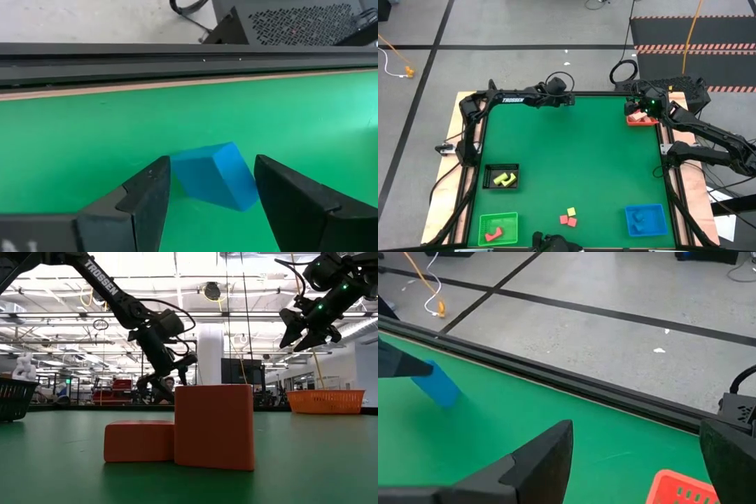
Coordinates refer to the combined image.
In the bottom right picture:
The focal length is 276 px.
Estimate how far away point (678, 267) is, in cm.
215.1
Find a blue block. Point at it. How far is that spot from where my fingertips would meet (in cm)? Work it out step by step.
Where the fingertips would meet: pixel (635, 429), depth ≈ 10.9 cm
Blue block: pixel (437, 385), depth ≈ 34.1 cm
Forward = object depth − fingertip depth = 34.1 − 10.9 = 23.2 cm
Right of the fingertips ≈ -22.5 cm
Down from the fingertips ≈ -1.5 cm
Total distance = √(forward² + right² + down²) = √(23.2² + (-22.5)² + (-1.5)²) = 32.4 cm
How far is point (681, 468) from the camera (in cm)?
27.4
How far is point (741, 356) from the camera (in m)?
1.518
